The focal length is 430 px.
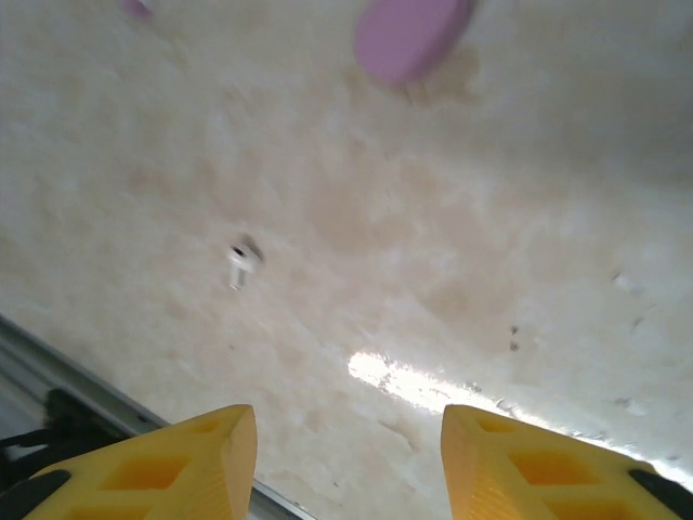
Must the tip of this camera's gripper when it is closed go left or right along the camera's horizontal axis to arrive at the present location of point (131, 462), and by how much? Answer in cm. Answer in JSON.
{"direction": "left", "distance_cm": 3.6}

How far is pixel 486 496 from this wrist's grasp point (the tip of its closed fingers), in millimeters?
34

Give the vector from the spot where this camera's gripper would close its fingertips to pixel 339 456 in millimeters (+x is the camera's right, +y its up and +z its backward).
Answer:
(-5, -85, -173)

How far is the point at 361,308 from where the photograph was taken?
249 mm

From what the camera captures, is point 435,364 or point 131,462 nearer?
point 131,462

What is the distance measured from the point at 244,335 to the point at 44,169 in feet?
0.979

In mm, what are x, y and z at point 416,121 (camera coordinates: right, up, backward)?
(36, 75, -222)

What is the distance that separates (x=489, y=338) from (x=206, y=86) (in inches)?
9.86

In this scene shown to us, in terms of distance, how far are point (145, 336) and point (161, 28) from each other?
243 millimetres

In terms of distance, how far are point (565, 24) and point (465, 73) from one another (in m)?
0.046

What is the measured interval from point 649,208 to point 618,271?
0.028m

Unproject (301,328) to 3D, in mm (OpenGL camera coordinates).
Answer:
(-29, -41, -273)

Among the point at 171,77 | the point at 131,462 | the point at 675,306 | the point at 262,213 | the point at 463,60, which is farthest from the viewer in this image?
the point at 171,77

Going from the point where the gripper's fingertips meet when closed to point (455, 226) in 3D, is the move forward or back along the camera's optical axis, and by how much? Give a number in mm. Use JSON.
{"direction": "forward", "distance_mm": 124}

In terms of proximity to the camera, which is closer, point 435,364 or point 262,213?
point 435,364

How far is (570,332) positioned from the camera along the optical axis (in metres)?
0.194

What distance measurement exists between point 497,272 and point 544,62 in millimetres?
98

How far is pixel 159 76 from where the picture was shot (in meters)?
0.322

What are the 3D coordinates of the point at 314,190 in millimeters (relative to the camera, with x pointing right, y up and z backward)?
(-20, 45, -259)

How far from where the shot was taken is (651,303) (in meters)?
0.177

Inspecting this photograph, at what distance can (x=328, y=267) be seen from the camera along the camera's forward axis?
258 millimetres

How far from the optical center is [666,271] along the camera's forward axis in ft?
0.570

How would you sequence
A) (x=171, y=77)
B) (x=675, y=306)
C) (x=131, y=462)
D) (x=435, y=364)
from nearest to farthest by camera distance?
(x=131, y=462), (x=675, y=306), (x=435, y=364), (x=171, y=77)

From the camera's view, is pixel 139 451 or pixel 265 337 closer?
pixel 139 451

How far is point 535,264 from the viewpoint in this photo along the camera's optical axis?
199 millimetres

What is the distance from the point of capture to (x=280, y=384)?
286 millimetres

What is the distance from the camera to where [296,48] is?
256 millimetres
